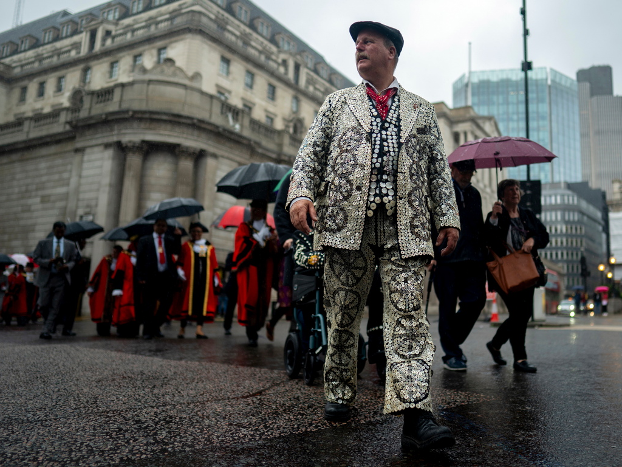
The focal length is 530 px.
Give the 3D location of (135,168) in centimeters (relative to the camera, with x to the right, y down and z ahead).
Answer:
(-782, -288, 2340)

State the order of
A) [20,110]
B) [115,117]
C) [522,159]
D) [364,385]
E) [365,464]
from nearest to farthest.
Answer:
[365,464]
[364,385]
[522,159]
[115,117]
[20,110]

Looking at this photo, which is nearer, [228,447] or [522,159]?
[228,447]

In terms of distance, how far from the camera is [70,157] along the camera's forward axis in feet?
85.5

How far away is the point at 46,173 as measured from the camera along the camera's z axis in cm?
2719

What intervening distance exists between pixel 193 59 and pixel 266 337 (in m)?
28.7

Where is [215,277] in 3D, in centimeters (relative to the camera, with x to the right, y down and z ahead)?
(-193, 89, 1069)

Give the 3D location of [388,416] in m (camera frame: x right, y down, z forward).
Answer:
(0.45, 1.07, 3.09)

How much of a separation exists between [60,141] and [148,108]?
6.31m

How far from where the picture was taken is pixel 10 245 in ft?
91.2

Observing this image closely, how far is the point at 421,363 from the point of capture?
2.52 metres

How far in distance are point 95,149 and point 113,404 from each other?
23.8m

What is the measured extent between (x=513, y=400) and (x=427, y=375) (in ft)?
4.73

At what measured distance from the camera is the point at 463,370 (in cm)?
507

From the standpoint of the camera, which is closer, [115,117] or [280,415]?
[280,415]

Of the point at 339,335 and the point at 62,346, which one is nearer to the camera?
the point at 339,335

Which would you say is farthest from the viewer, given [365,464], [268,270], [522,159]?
[268,270]

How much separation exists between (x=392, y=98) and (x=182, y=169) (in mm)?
21539

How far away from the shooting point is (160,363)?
212 inches

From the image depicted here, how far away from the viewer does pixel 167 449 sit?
236 centimetres

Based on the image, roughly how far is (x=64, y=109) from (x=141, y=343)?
23.7 meters

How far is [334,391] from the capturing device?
2.96 metres

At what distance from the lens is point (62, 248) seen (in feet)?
30.3
